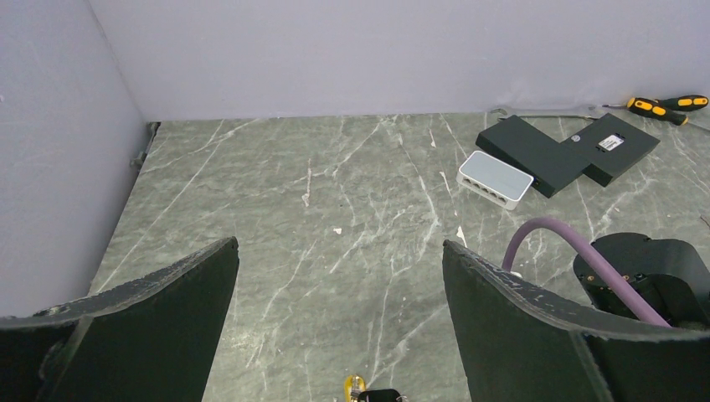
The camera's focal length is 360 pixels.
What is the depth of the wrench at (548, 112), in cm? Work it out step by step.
True span ~ 22.2 cm
Edges: (496, 113), (605, 112)
Span in pixels = sqrt((605 - 496)**2 + (113 - 112)**2) = 109 px
Distance = focal length * true span / span in pixels = 360 * 22.2 / 109 = 73.3 cm
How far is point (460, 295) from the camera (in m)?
0.123
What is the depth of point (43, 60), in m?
0.443
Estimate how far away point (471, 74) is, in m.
0.664
